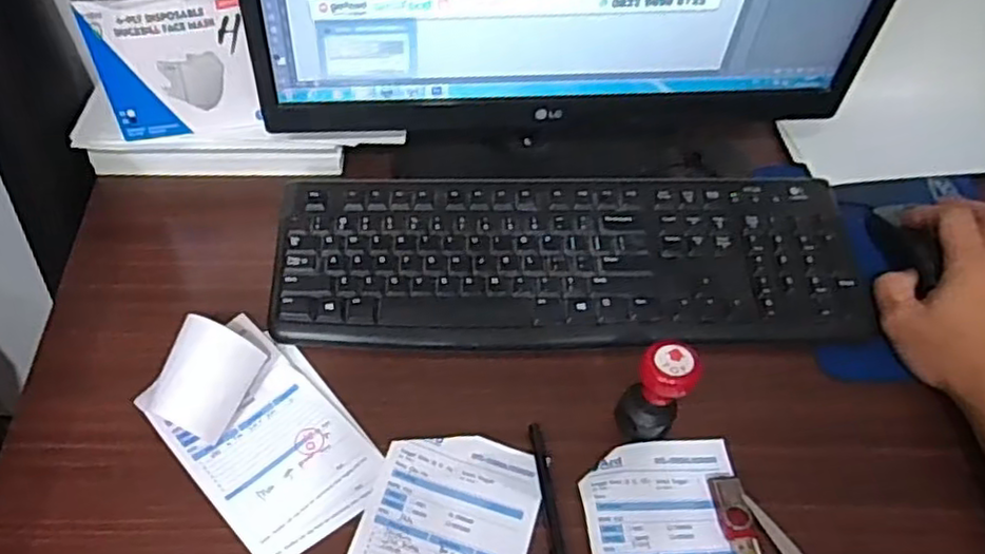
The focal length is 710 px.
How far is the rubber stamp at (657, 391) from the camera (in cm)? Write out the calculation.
Edge pixels: (683, 343), (630, 442)
Physical size ≈ 7.2 cm
Apparent size = √((683 - 630)² + (442 - 343)²) = 112 px
Depth = focal length × physical size / apparent size = 710 × 7.2 / 112 = 45.6 cm
